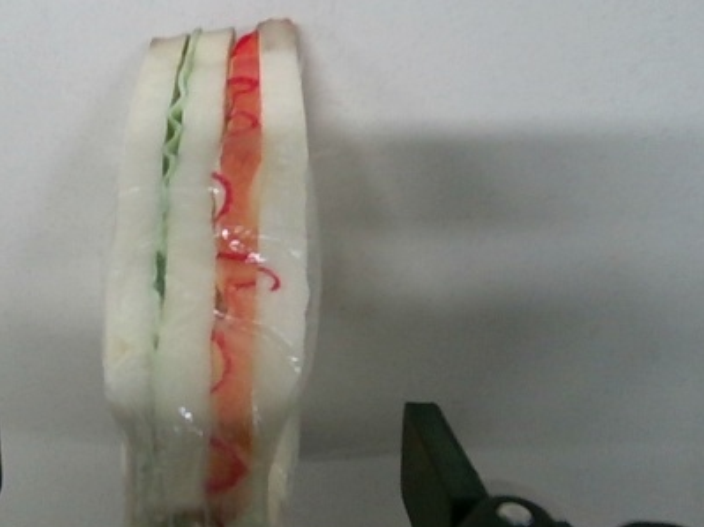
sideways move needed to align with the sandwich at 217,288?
Right: 0.3 cm
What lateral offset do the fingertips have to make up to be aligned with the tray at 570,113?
Right: 11.0 cm
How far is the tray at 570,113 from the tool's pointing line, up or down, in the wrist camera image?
Up: 6.8 cm
